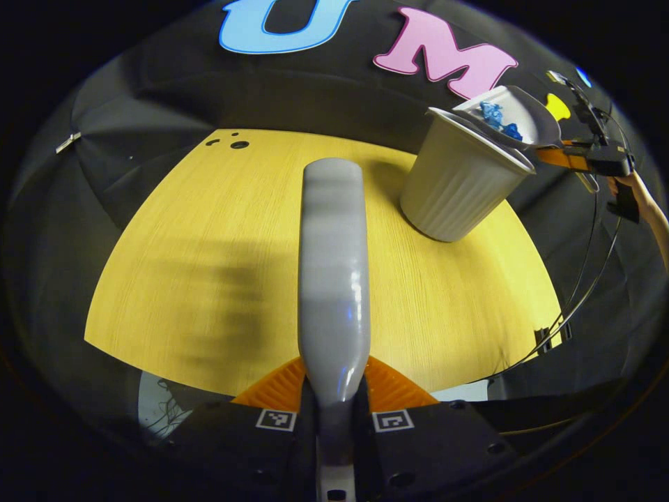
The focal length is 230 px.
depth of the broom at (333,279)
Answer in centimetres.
Close to 11.1 cm.
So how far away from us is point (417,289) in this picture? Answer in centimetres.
36.1 cm from the camera.
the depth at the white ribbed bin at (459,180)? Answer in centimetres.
31.4 cm or so.
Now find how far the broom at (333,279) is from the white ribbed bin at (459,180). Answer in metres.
Close to 0.327 m.
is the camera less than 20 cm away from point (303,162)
No
